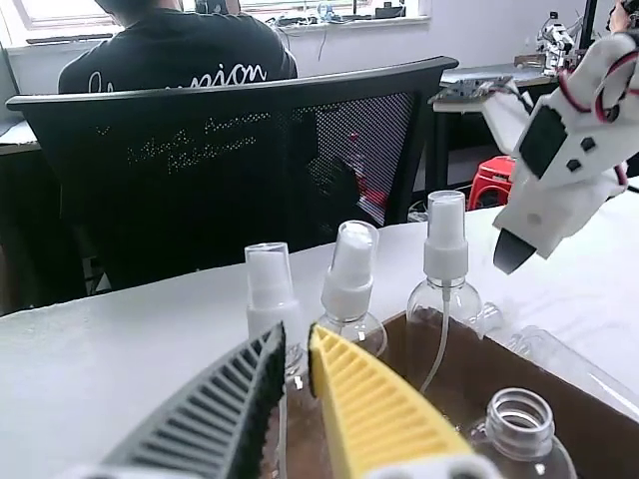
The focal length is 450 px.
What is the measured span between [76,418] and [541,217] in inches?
13.67

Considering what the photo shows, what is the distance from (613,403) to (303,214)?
1.375ft

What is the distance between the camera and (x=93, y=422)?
32.4 centimetres

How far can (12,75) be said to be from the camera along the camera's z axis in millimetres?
1876

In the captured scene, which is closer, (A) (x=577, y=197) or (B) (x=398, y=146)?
(A) (x=577, y=197)

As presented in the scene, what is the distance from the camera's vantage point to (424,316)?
0.830 ft

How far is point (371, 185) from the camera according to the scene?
2.077 ft

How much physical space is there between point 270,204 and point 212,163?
0.10 metres

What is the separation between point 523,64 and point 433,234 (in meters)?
2.61

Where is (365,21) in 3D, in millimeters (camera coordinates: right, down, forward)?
(237, -1152, 2374)

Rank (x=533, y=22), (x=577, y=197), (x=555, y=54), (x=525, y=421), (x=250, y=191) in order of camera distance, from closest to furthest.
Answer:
(x=525, y=421)
(x=577, y=197)
(x=250, y=191)
(x=555, y=54)
(x=533, y=22)

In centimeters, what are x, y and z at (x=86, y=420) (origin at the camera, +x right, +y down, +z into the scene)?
(-16.9, 13.0, 32.6)

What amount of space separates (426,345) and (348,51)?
2.41 m

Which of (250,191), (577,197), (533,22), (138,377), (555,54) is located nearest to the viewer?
(577,197)

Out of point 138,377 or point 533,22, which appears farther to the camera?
point 533,22

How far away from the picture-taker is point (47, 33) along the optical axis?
2.06 metres

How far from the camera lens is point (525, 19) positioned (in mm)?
2473

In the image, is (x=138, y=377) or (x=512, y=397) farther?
(x=138, y=377)

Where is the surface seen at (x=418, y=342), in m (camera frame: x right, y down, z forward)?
(0.059, 0.062, 0.272)

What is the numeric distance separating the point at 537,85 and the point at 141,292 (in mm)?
2144

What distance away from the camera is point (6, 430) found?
0.32 meters

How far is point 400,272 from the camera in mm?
470

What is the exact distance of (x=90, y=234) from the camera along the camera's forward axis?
1.924 feet
